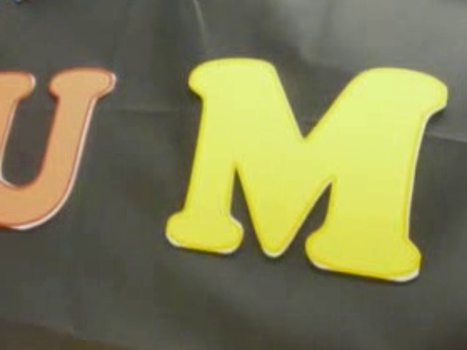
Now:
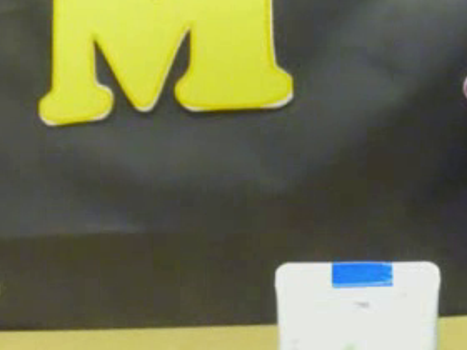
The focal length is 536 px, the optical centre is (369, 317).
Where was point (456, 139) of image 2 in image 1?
out of view
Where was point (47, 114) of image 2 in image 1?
[174, 233]
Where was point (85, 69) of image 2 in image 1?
[221, 197]
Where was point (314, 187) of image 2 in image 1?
out of view
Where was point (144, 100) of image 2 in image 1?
[273, 245]
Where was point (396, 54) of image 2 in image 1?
out of view
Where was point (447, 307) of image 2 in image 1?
out of view
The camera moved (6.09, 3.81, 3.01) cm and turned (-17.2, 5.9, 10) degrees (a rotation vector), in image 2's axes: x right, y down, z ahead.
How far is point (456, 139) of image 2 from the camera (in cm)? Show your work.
Same point in image 1: out of view, so can't triangulate
Estimated depth ≈ 65.0 cm
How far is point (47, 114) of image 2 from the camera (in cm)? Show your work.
Same point in image 1: (174, 233)
Lens distortion: too large to triangulate
Estimated depth ≈ 60.8 cm
